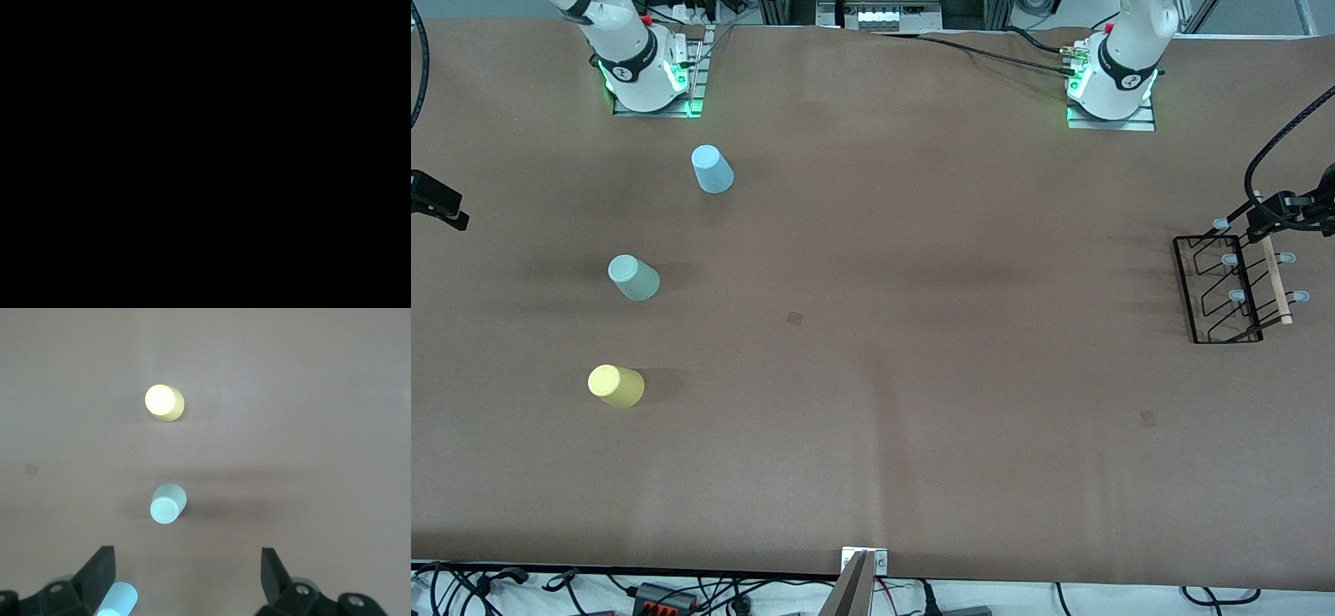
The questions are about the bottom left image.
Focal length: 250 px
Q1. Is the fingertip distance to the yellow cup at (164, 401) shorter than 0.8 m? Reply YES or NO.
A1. YES.

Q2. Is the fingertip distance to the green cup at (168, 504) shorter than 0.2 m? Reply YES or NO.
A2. NO.

